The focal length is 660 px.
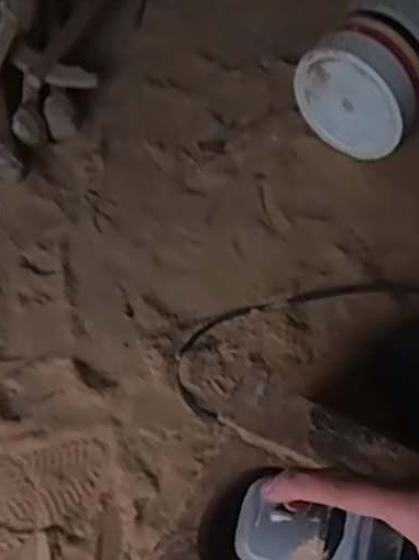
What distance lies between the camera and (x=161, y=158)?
1067 mm

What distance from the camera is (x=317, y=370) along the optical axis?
868 millimetres

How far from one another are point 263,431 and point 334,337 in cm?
28.7

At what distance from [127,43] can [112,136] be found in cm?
19.2

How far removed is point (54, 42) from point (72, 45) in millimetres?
28

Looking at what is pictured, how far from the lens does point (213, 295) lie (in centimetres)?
93.5

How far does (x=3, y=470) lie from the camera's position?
805 millimetres

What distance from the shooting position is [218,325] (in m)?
0.915

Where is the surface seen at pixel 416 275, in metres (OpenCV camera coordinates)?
(0.291, -0.003, 0.937)

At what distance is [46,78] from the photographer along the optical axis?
108.5cm

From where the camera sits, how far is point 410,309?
0.911 m

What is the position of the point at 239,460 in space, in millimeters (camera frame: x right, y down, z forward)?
(29, 179, 635)

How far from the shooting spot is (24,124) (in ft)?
3.450

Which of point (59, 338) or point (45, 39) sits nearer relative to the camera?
point (59, 338)

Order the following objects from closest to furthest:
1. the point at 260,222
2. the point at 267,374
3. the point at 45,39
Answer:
the point at 267,374, the point at 260,222, the point at 45,39

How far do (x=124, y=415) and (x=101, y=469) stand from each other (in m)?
0.076

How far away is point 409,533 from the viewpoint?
0.306m

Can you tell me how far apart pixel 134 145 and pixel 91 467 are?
50.9 centimetres

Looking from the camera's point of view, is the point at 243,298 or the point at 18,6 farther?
the point at 18,6

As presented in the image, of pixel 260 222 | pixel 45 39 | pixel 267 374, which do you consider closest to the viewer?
pixel 267 374

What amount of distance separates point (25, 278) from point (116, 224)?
0.151 meters

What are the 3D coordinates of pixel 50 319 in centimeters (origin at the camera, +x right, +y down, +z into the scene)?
(-21.5, 5.9, 91.7)
